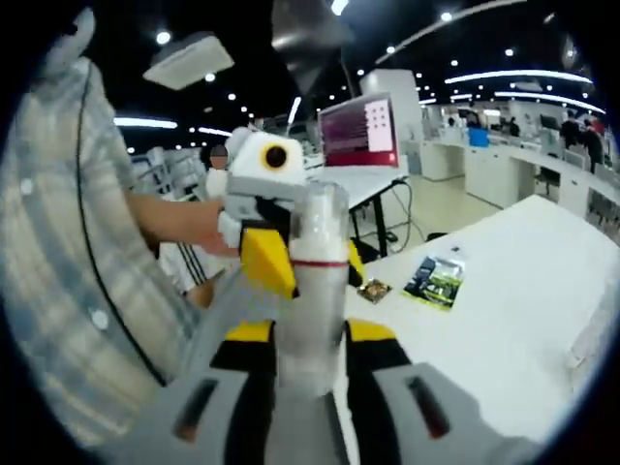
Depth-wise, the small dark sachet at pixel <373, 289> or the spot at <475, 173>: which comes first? The small dark sachet at pixel <373, 289>
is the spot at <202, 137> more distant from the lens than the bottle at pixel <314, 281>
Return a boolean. True
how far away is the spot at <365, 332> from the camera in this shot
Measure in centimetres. 9.0 cm
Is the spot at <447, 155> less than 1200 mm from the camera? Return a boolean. False
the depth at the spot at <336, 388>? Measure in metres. 0.231 m
